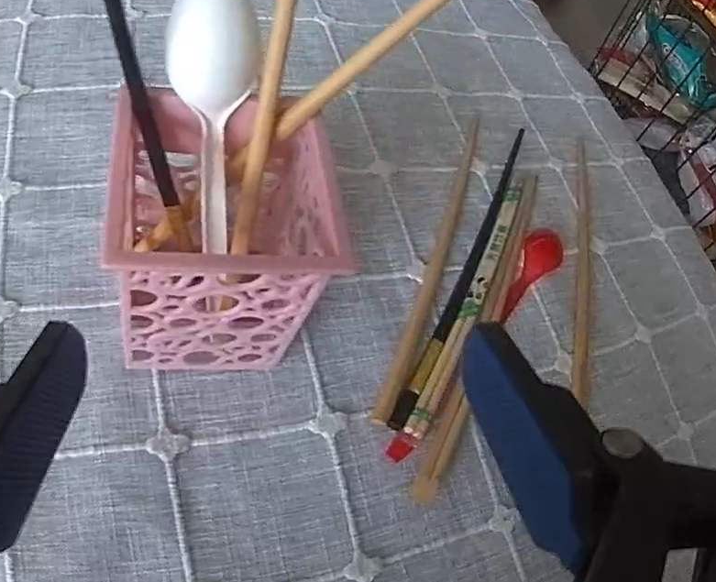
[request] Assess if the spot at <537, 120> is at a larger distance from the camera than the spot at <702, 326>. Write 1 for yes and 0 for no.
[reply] 1
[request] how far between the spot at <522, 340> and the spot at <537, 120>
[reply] 19.0 cm
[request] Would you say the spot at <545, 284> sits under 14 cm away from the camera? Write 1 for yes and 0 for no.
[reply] 0
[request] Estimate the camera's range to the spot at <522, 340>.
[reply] 30.3 cm
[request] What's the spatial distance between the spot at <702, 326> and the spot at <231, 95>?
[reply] 35.0 cm
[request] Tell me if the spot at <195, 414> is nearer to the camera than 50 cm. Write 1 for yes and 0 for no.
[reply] 1
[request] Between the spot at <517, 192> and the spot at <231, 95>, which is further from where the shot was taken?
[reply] The spot at <517, 192>
